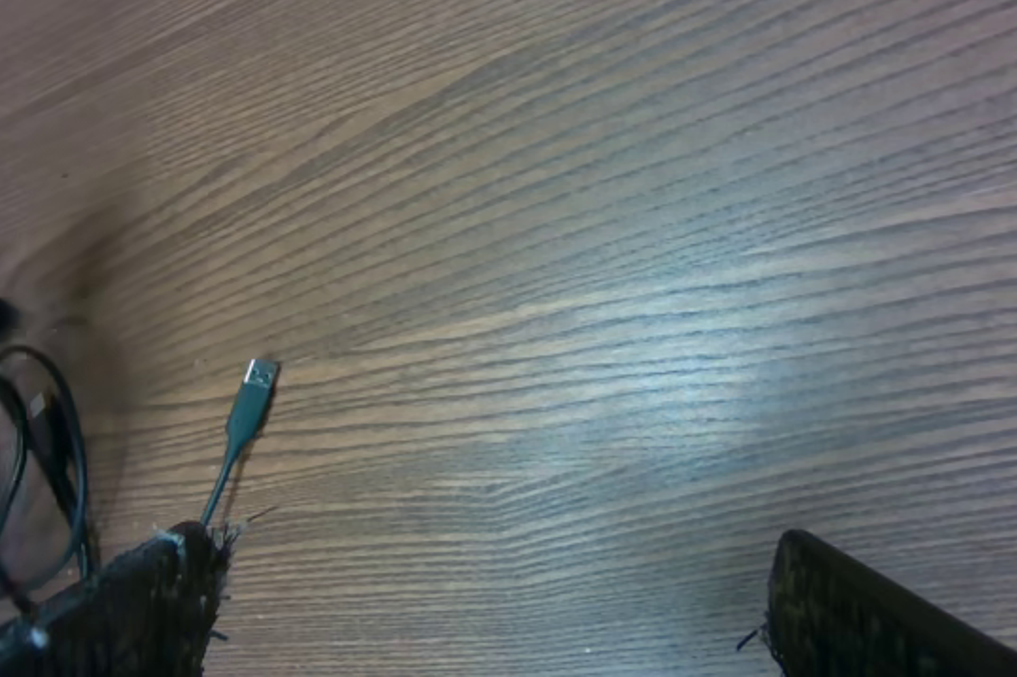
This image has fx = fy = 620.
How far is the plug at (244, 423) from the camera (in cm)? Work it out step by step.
Real size: about 8.7 cm
Edge pixels: (210, 521), (267, 361)
Apparent size = sqrt((267 - 210)^2 + (521 - 361)^2) = 170 px
Depth = focal length * real size / apparent size = 620 * 8.7 / 170 = 31.7 cm
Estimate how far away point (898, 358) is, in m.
0.220
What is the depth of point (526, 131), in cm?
27.9
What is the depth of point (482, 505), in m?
0.264
